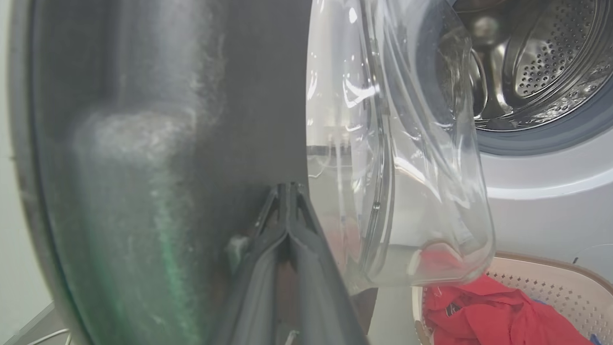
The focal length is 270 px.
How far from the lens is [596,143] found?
423mm

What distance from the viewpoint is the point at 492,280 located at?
49.5cm

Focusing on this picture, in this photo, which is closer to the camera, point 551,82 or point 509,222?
point 551,82

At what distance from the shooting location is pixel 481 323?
44.0cm

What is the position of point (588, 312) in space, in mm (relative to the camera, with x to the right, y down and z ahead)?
(472, 234, 430)

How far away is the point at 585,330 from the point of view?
0.431 m

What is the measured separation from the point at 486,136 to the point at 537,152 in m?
0.085

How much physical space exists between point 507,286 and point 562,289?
0.085 m

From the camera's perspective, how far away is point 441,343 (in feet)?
1.556

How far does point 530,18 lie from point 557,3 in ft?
0.117

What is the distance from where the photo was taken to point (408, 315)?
22.84 inches

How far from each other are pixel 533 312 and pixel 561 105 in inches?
13.74

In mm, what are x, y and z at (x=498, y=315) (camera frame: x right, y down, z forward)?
(318, 238, 441)

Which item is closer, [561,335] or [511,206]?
[561,335]

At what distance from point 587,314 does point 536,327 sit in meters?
0.100

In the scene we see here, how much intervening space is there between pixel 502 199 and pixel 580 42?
0.903ft

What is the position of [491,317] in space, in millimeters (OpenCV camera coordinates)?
(307, 241, 442)

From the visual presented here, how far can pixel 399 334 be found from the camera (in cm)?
55.2

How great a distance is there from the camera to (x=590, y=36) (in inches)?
14.91

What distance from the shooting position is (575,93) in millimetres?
423

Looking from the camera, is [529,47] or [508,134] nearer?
[529,47]
